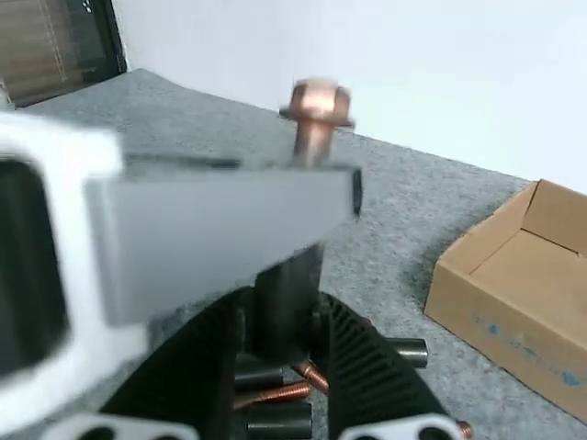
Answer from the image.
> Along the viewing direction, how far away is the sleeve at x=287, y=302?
About 11.3 cm
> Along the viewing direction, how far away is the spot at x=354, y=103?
About 51.7 cm
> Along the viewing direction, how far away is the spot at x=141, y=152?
About 51.1 cm
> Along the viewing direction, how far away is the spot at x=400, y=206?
About 40.6 cm
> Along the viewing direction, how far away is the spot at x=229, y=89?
About 63.0 cm
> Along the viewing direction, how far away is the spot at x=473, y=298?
About 25.1 cm
